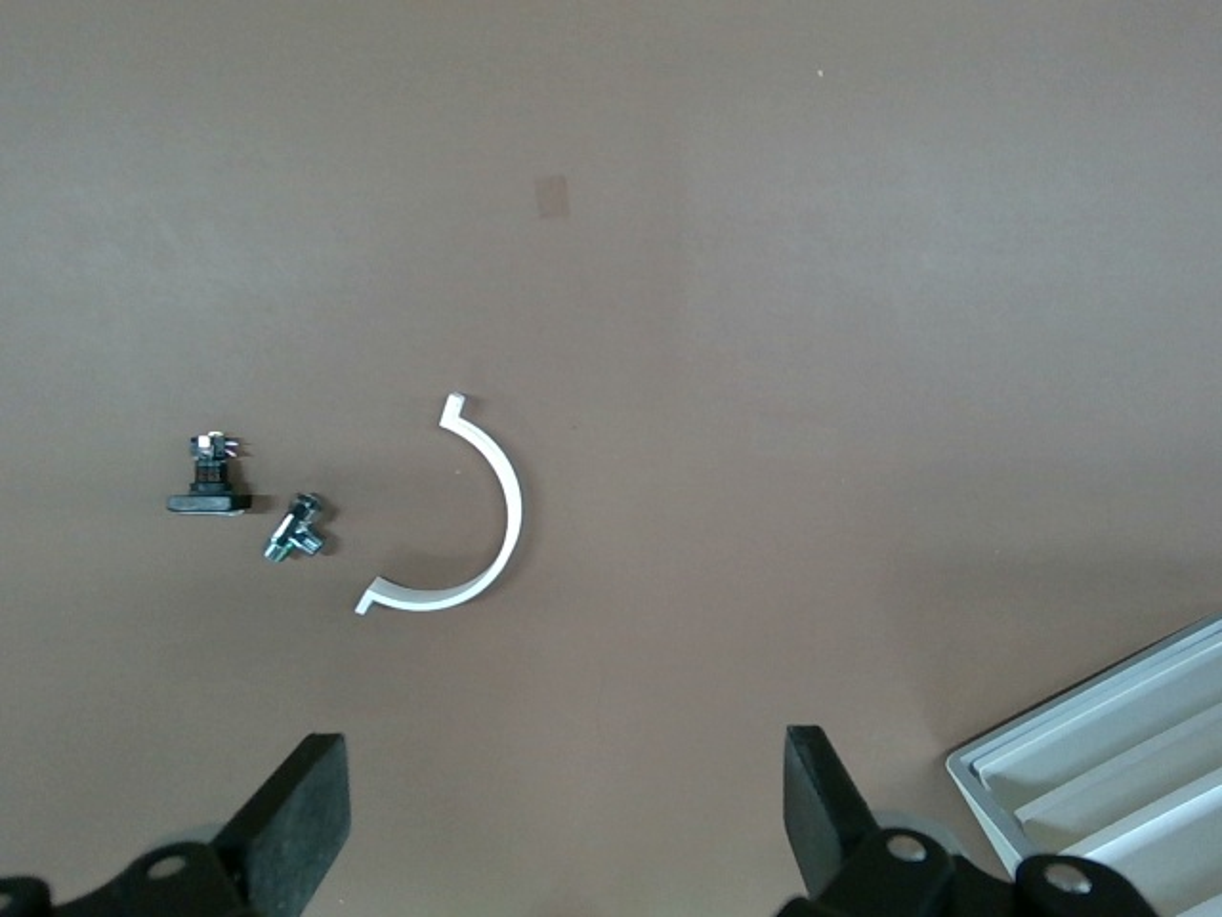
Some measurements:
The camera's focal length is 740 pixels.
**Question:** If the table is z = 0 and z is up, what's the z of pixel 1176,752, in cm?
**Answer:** ~9.2 cm

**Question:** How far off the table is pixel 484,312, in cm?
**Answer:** ~0.0 cm

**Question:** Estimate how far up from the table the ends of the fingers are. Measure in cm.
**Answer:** ~43.1 cm

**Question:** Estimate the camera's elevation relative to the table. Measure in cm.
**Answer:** ~58.2 cm

